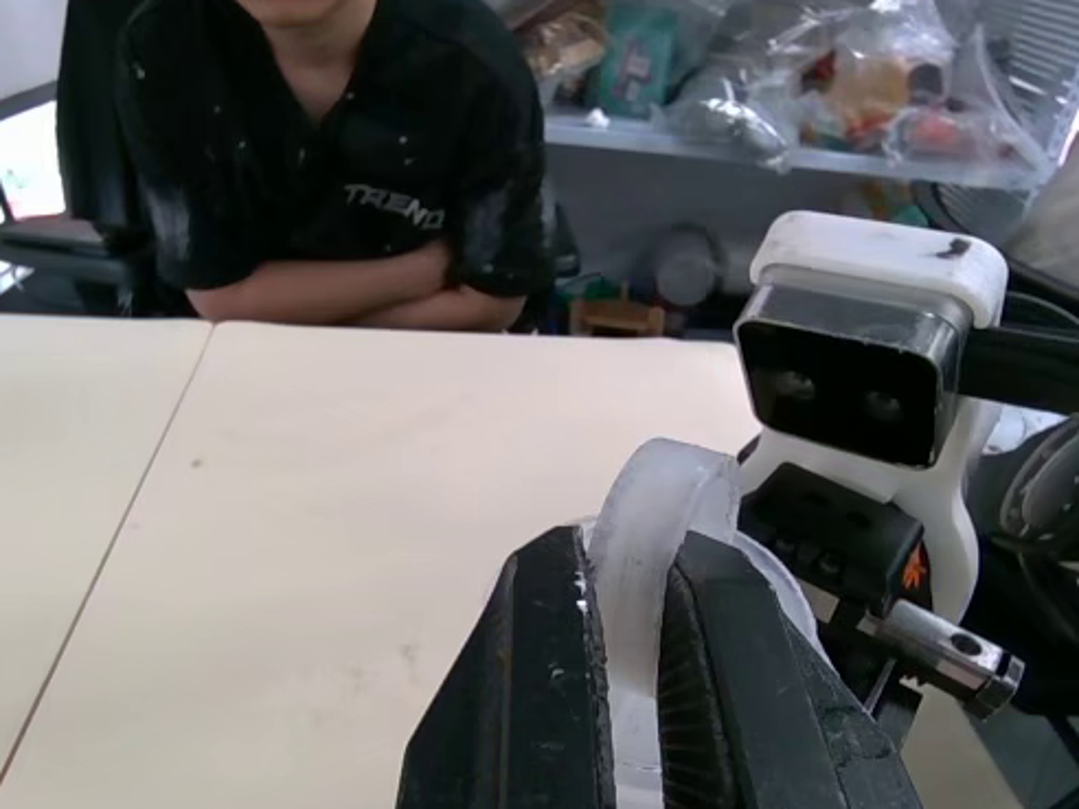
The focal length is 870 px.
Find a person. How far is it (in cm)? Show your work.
Location: (334, 134)
Opposite edges: (123, 146), (544, 146)
Apparent span = 544 - 123 = 421 px
Physical span ~ 43.0 cm
Distance = focal length * physical span / apparent span = 870 * 43.0 / 421 = 88.9 cm
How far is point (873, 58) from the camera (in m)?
1.32
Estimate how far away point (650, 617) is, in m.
0.09
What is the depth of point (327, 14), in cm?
79.2
